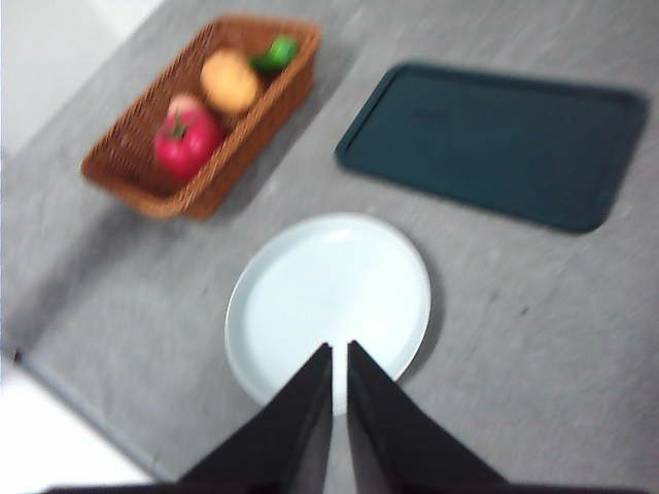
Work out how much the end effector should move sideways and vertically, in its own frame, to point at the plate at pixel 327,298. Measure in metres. Move the gripper 0.009 m left and 0.125 m down.
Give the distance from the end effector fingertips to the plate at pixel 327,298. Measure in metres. Looks like 0.297 m.
